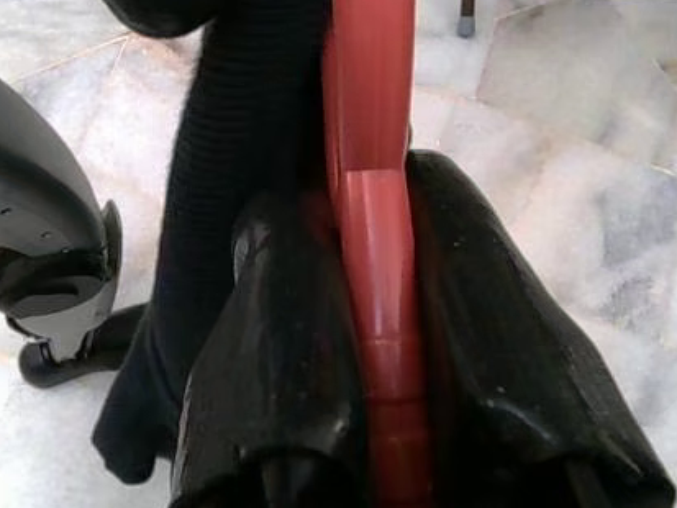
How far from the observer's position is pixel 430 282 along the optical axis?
0.068m

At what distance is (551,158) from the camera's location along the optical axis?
97.5 cm

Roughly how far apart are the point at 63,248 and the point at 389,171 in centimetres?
35.0

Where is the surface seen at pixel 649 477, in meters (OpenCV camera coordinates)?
(0.031, 0.023, 0.068)

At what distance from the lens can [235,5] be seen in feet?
0.249

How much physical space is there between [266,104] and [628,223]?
96.1 centimetres

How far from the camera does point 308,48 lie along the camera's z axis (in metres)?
0.080

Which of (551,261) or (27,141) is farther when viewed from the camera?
(551,261)

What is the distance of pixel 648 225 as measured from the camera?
0.954 meters

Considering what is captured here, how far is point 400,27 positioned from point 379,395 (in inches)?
1.45

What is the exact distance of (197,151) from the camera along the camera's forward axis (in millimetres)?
91

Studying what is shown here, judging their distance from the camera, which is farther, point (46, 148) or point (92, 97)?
point (92, 97)

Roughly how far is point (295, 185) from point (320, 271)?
0.72 inches

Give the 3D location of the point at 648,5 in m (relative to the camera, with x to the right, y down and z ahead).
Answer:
(0.508, -0.409, 1.114)

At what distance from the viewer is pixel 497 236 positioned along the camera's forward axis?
0.072 metres

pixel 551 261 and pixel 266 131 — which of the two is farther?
pixel 551 261

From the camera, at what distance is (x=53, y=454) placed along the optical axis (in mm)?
719

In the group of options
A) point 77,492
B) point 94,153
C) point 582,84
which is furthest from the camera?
point 582,84

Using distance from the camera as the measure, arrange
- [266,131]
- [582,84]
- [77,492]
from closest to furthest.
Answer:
[266,131], [77,492], [582,84]

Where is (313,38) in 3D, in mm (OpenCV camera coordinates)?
(-3, -26, 78)

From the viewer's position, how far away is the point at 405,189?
0.074 m

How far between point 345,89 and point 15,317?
0.410m
